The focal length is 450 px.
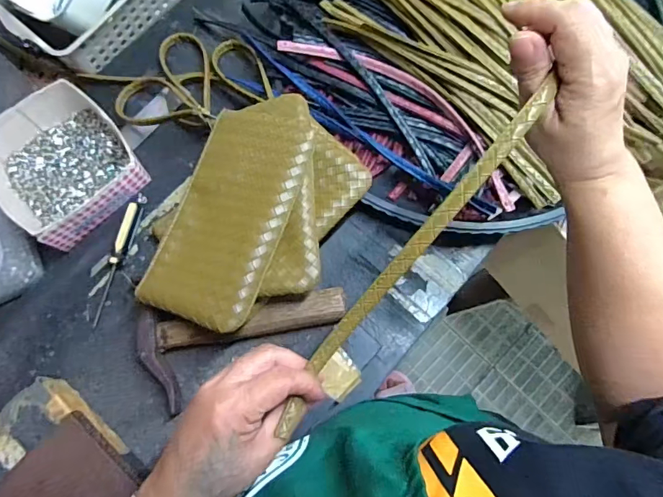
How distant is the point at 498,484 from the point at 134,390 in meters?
0.355

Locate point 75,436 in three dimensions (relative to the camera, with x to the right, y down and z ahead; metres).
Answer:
(-0.214, 0.158, 0.377)

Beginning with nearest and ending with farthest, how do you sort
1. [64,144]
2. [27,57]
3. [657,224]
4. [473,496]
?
1. [473,496]
2. [657,224]
3. [64,144]
4. [27,57]

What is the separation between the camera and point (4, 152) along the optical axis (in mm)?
494

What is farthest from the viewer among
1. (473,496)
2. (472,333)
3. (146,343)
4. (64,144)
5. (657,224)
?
(472,333)

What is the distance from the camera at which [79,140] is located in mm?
519

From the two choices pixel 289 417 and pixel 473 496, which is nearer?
pixel 473 496

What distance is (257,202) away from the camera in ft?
1.337

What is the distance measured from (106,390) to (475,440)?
1.193 ft

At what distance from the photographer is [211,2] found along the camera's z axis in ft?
1.929

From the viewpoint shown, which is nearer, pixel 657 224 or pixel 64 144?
pixel 657 224

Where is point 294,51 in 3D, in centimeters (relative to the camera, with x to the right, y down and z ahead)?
(-4.1, -22.0, 50.1)

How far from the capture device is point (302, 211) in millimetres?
414

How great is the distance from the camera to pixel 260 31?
53.3 centimetres

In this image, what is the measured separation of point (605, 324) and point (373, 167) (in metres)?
0.282

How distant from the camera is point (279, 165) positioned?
41.3 centimetres

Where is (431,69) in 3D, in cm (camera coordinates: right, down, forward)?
(10.9, -19.5, 48.8)

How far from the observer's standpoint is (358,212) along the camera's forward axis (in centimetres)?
49.9

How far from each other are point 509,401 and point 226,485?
42.62 inches

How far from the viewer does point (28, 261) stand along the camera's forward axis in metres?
0.480

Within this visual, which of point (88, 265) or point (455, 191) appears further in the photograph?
point (88, 265)

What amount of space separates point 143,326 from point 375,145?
30.0 centimetres

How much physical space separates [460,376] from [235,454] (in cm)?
105.0
